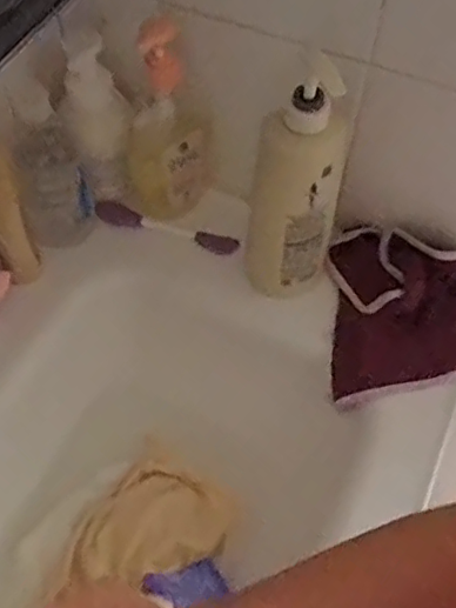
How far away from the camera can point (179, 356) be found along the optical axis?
2.424 ft

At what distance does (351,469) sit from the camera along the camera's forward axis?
66.4 cm

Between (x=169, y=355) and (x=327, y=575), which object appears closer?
(x=327, y=575)

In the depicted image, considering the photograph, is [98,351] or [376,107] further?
[98,351]

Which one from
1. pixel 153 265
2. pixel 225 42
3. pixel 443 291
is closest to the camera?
pixel 225 42

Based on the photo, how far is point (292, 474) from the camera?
2.244 ft

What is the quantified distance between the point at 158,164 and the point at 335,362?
27.0 centimetres

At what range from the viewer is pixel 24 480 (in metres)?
0.684

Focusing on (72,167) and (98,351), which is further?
(98,351)

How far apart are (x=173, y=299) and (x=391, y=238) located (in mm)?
239

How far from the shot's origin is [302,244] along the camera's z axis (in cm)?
62.5

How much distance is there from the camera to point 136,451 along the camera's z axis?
73.9 cm

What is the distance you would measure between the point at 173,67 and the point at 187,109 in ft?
0.151

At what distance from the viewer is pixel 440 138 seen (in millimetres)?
607

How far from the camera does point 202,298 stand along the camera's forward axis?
0.728 m

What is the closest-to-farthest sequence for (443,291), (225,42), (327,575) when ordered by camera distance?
(327,575) → (225,42) → (443,291)

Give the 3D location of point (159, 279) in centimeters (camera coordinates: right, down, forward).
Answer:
(-7.4, -2.7, 74.2)

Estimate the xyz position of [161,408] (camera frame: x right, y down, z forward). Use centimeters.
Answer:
(-7.1, 11.1, 74.0)

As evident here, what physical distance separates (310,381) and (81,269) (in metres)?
0.281

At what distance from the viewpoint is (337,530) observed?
26.32 inches

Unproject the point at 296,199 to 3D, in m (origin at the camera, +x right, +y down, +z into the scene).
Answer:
(0.059, -0.090, 0.581)

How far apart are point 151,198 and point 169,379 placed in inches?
7.65

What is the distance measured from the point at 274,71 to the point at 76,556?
1.591 ft
